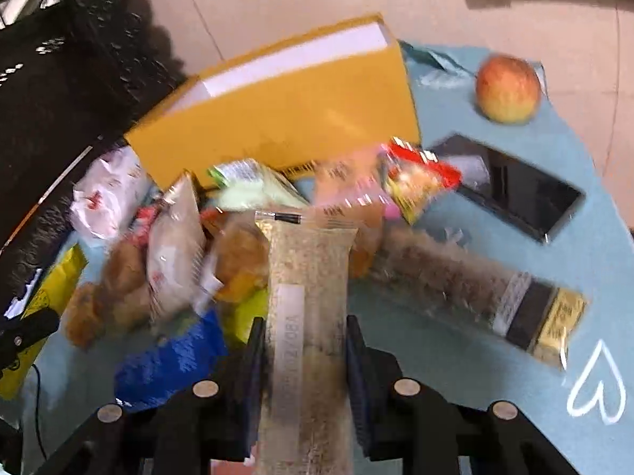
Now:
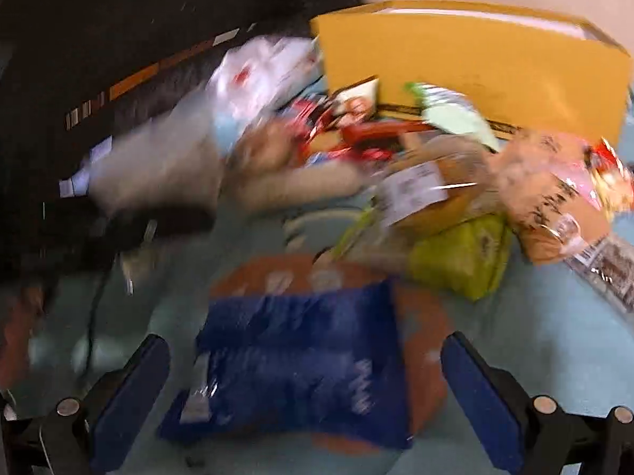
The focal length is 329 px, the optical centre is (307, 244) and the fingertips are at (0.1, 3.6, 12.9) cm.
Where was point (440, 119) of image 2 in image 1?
[228, 200]
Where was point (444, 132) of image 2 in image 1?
[234, 212]
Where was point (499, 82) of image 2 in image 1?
[284, 131]
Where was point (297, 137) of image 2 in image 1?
[144, 248]
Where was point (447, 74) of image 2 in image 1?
[238, 144]
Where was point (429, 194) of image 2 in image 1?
[213, 285]
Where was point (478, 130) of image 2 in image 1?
[263, 194]
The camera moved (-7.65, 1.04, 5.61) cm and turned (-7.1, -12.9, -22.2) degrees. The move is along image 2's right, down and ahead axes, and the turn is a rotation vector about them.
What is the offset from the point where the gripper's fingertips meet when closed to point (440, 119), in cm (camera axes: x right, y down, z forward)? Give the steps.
Match in image 1: (228, 200)
Lens distortion: too large to triangulate
Depth ≈ 21.2 cm
Right of the camera ≈ 9.7 cm
Down from the camera ≈ -9.1 cm
Offset = (right, down, depth) - fingertips = (9.7, -9.1, 21.2) - (0.1, 3.6, 12.9) = (9.6, -12.7, 8.3) cm
Between the fingers? no
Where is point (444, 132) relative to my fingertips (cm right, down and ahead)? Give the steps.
Match in image 1: (234, 212)
Lens distortion: too large to triangulate
Depth ≈ 21.3 cm
Right of the camera ≈ 9.9 cm
Down from the camera ≈ -8.1 cm
Offset = (right, down, depth) - fingertips = (9.9, -8.1, 21.3) - (0.1, 3.6, 12.9) = (9.8, -11.7, 8.4) cm
Between the fingers? no
